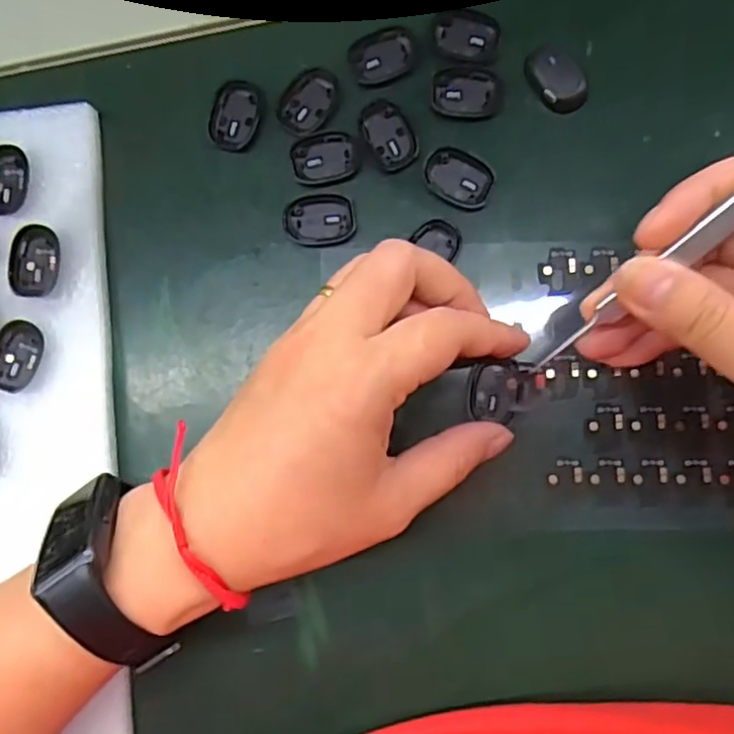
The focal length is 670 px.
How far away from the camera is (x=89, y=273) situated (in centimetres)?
26.5

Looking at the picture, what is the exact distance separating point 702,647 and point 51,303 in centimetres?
27.7

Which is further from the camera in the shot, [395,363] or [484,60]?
[484,60]

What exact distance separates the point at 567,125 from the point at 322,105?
0.321ft

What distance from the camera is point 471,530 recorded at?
0.853 ft

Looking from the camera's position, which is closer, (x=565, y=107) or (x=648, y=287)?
(x=648, y=287)

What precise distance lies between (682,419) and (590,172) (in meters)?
0.101

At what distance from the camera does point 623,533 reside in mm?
255

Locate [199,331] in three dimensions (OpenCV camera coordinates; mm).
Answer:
(-67, -14, 271)

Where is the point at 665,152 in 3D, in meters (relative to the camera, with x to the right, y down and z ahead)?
(0.115, -0.082, 0.259)

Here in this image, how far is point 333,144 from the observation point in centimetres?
27.0

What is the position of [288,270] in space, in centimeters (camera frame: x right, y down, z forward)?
(-3.2, -3.9, 27.1)

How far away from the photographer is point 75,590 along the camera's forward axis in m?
0.196

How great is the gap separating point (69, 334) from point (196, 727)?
6.37 inches

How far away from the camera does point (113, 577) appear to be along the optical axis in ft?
0.674

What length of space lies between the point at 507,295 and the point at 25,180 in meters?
0.197

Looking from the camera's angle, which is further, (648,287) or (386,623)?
(386,623)

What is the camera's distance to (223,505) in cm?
20.4

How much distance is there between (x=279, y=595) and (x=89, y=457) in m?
0.092

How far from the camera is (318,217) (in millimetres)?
270

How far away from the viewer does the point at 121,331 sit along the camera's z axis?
0.274m
